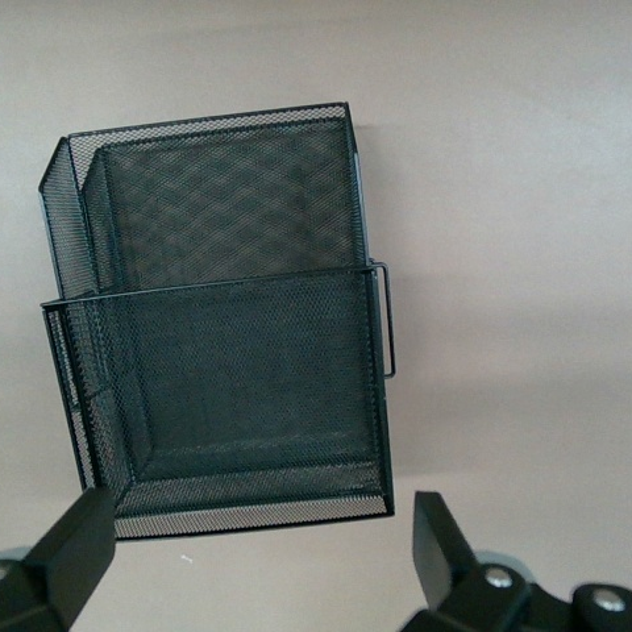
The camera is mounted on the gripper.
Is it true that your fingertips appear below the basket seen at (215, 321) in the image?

yes

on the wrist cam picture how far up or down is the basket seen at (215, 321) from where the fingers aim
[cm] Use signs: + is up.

1.4

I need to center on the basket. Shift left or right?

left

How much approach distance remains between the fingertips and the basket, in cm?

36.3

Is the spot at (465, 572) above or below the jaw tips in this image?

below

